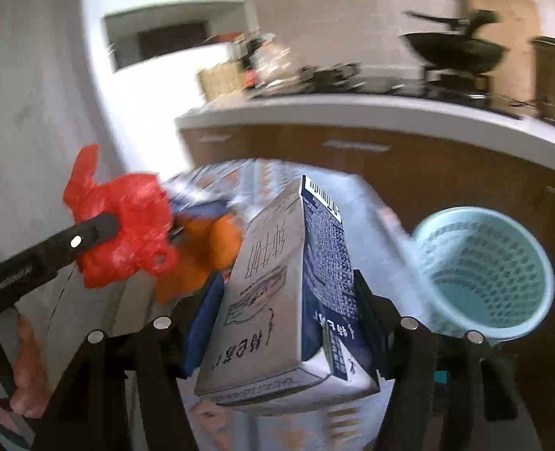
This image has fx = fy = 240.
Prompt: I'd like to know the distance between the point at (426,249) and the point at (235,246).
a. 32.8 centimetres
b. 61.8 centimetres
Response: a. 32.8 centimetres

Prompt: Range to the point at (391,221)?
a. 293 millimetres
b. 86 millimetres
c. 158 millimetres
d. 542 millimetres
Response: a. 293 millimetres

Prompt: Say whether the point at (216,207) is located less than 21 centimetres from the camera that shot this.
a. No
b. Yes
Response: a. No

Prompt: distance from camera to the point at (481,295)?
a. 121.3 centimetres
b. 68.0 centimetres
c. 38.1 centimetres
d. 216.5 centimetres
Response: c. 38.1 centimetres

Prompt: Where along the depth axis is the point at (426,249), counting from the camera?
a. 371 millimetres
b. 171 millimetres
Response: a. 371 millimetres

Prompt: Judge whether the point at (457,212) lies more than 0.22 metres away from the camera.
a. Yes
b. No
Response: a. Yes

